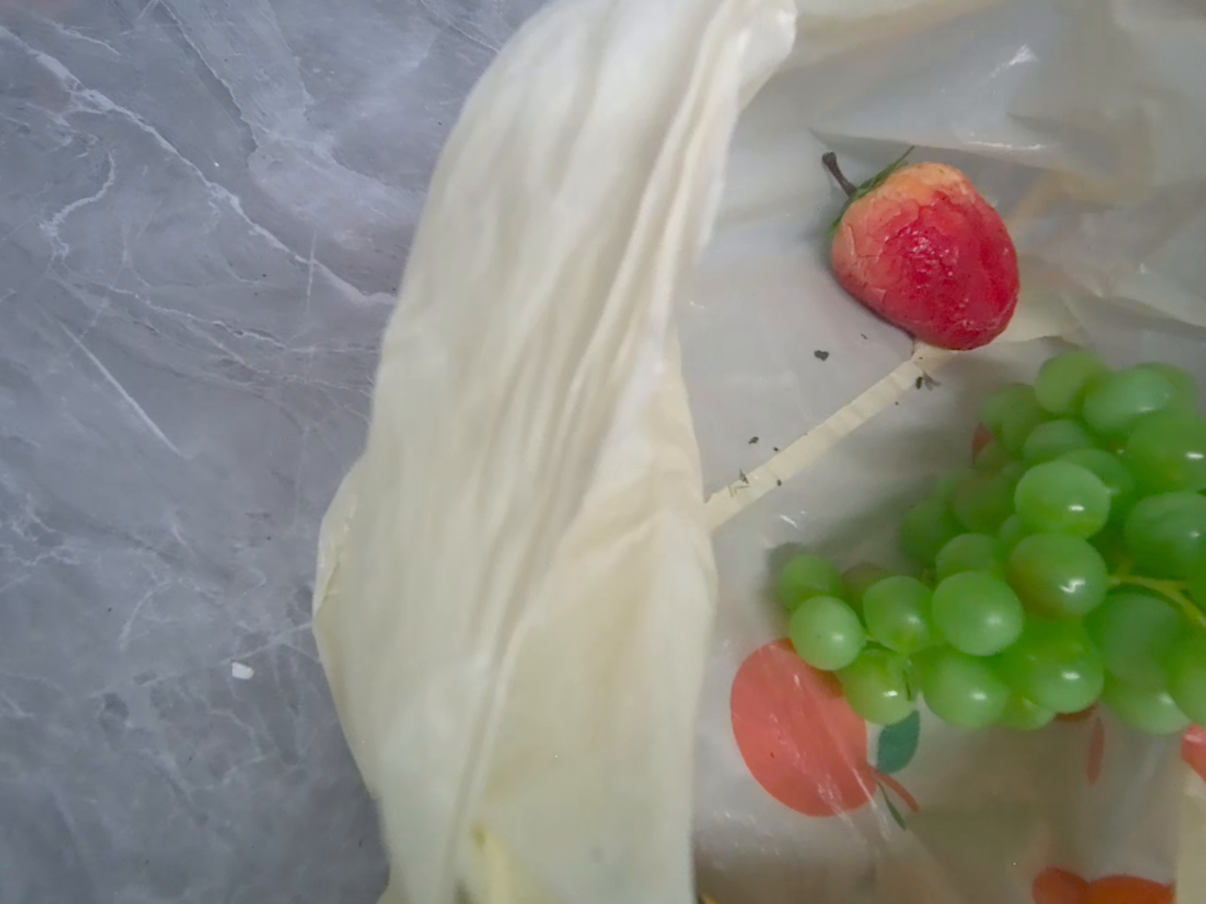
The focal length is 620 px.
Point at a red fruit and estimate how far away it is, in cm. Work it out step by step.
Location: (921, 241)
Endpoints: (850, 201), (1017, 302)
Size in pixels = √((1017 - 850)² + (302 - 201)²) = 195 px
Real size ≈ 6.8 cm
Depth = focal length × real size / size in pixels = 620 × 6.8 / 195 = 21.6 cm
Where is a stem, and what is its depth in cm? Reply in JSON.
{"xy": [1167, 590], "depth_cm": 13.8}
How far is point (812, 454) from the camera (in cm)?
21.6
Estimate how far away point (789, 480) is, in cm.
21.1
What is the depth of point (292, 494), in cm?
19.1
